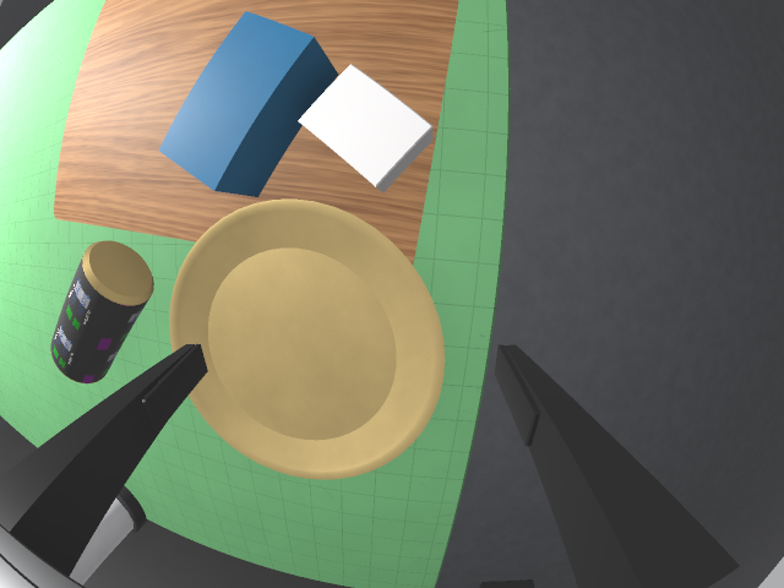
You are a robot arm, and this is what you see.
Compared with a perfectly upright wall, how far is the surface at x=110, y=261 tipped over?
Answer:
0 degrees
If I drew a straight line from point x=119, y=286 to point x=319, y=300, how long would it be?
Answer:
0.151 metres
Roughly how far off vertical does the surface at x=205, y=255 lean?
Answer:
67 degrees
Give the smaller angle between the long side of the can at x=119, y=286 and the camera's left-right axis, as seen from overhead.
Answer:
42 degrees
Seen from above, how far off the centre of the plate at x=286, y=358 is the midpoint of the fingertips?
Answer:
0.075 metres
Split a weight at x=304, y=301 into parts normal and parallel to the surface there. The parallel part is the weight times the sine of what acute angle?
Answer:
0 degrees
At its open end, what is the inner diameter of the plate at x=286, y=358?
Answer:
0.199 metres
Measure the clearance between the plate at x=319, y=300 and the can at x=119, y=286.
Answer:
0.020 metres
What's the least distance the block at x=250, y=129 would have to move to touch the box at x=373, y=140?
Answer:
0.011 metres
